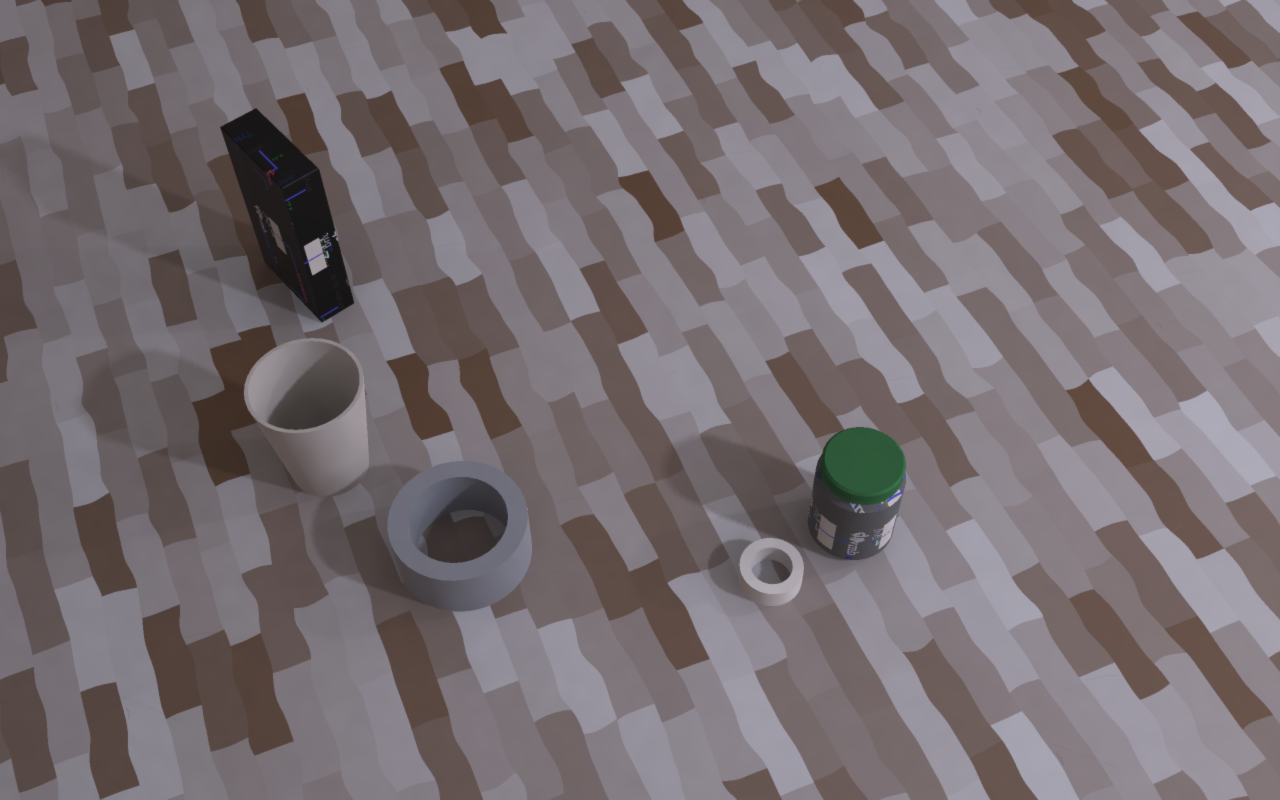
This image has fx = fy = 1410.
Query: If I'm looking through this camera, how far away is the jar at column 857, row 493 (m)? Roughly is fine. Digits only.
Result: 1.0
Query: The jar at column 857, row 493 and the box at column 289, row 213: distance (m)? Roughly is fine. Digits only.
Result: 0.5
Query: What is the distance between the camera and the cup at column 311, row 400 (m)? Roughly is fine. Digits only.
Result: 1.1
Query: Tell me the distance between the camera and the box at column 289, row 213. In m, please. Roughly is fine. Digits only.
Result: 1.1
